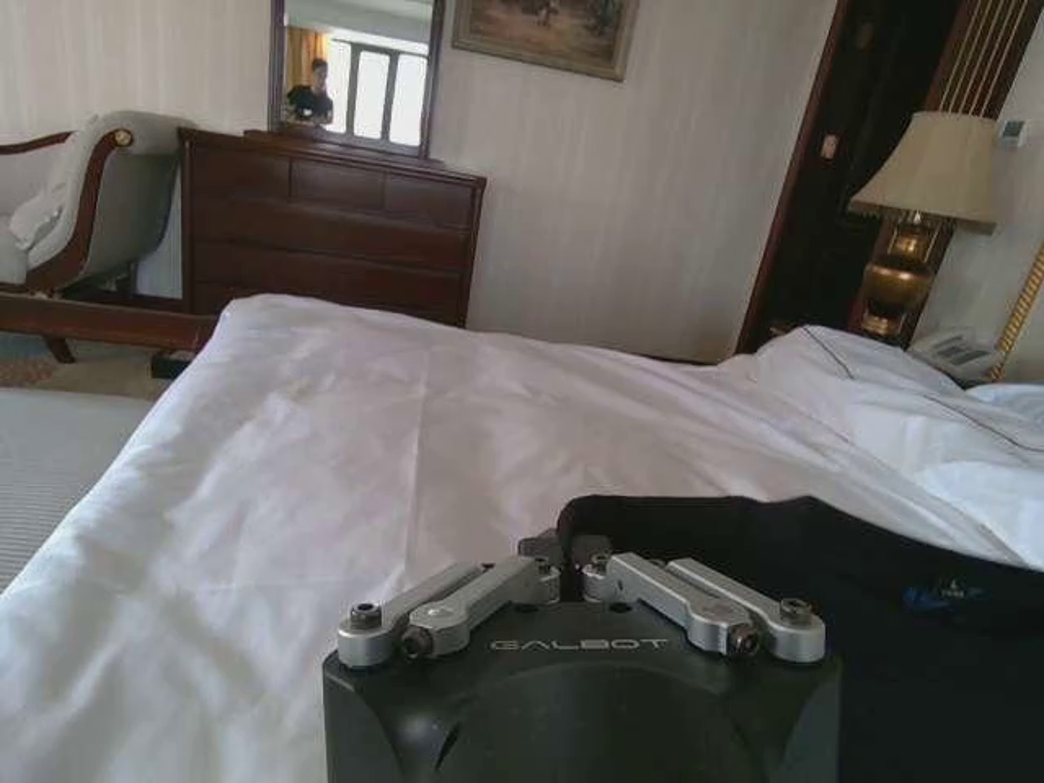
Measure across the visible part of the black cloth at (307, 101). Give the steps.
Actual span ≈ 18.0 cm
Edges: (289, 101), (331, 101)
Span in the image = 331 - 289 = 42 px
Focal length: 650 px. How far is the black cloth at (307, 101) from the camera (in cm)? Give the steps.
Distance = focal length * actual span / span in the image = 650 * 18.0 / 42 = 278.6 cm
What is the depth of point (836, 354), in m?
1.25
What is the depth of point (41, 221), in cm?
228.3
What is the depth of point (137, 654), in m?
0.43
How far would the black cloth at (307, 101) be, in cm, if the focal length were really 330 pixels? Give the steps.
Distance = focal length * actual span / span in the image = 330 * 18.0 / 42 = 141.4 cm
